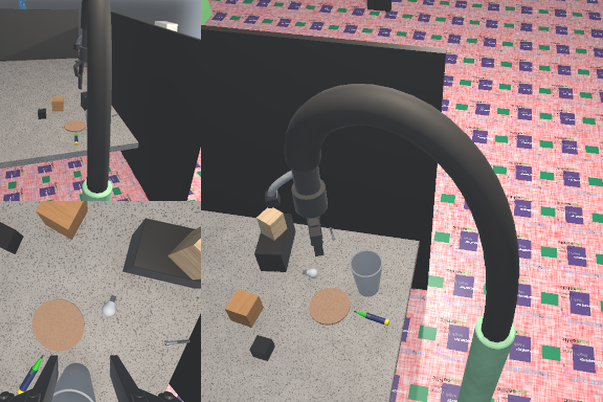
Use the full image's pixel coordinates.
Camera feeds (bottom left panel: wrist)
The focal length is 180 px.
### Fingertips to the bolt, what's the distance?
22.7 centimetres

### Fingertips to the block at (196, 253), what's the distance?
15.8 centimetres

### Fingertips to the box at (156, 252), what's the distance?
17.4 centimetres

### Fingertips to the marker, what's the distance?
21.1 centimetres

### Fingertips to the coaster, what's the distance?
17.5 centimetres

